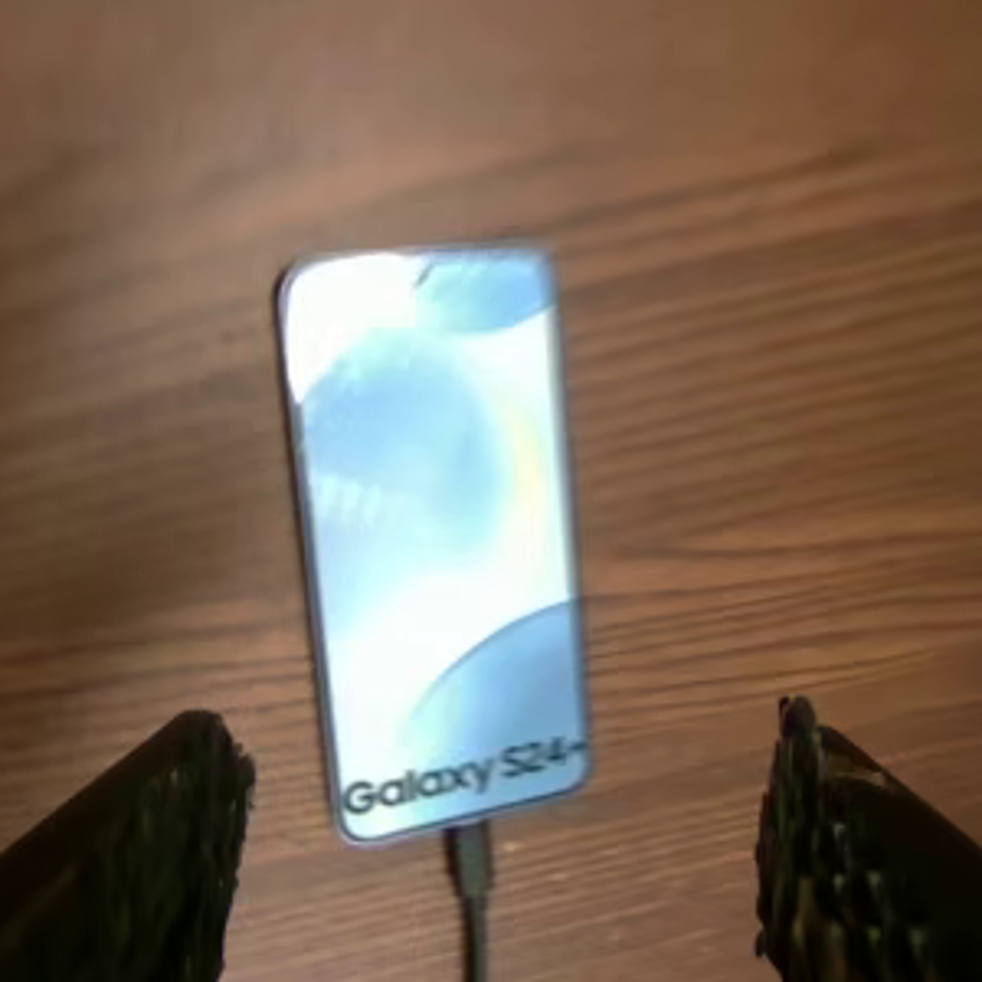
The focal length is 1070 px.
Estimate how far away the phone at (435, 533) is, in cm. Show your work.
Real size ≈ 15.8 cm
Edge pixels: (412, 251), (459, 822)
Size in the image = √((459 − 412)² + (822 − 251)²) = 573 px
Distance from the camera = focal length × real size / size in the image = 1070 × 15.8 / 573 = 29.5 cm
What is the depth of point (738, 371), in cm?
32.9
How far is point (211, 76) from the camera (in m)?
0.270
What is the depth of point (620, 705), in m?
0.322
